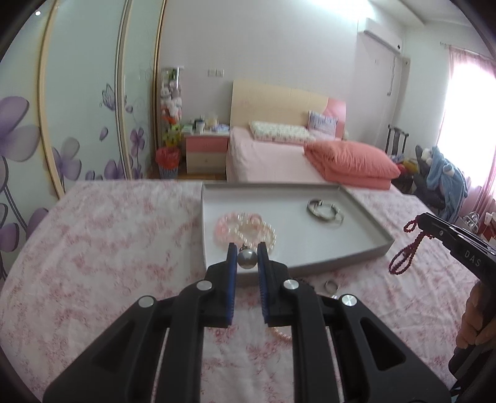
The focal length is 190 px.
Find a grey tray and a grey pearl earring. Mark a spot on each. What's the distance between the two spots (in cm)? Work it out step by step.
Grey tray: pixel (366, 251), depth ~ 24.4 cm
Grey pearl earring: pixel (247, 257), depth ~ 11.9 cm
Difference across the image ~ 18.6 cm
Depth difference = 24.4 - 11.9 = 12.5 cm
Straight-line distance = sqrt(difference across the image**2 + depth difference**2) = sqrt(18.6**2 + 12.5**2) = 22.4 cm
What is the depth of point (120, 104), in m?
1.03
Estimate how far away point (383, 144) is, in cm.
249.6
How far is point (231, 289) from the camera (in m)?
0.07
